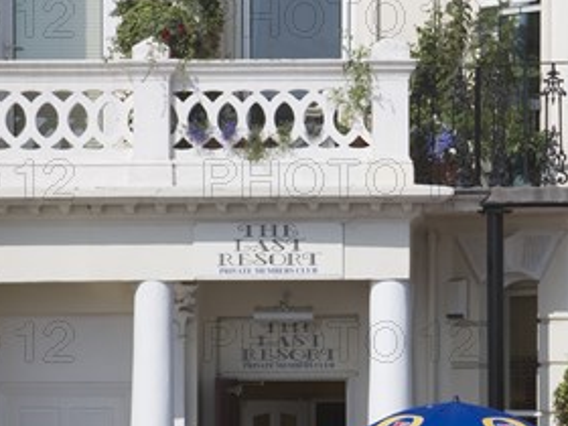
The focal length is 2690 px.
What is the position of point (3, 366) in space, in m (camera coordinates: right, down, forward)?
(-2.47, 1.35, 23.78)

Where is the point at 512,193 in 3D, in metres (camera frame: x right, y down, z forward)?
(1.91, -0.16, 22.50)

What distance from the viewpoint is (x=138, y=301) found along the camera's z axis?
887 inches

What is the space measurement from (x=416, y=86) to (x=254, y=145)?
64.4 inches

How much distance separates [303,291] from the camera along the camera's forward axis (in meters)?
23.9

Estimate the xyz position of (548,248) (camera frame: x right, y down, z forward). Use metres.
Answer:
(2.28, 0.31, 23.14)

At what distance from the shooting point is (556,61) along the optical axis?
23.1 meters

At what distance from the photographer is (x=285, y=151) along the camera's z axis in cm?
2249

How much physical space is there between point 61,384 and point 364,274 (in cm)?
315

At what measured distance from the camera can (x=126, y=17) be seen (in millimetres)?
23519

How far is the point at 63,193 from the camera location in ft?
73.0

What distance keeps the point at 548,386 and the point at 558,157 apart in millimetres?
1990

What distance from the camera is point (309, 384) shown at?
25.1 meters

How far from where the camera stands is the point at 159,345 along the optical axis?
22465 millimetres

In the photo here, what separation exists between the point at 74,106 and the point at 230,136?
139 cm

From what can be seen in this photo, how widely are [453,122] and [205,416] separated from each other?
11.8 ft

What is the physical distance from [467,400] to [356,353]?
1.09 m

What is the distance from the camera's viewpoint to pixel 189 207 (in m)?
22.4
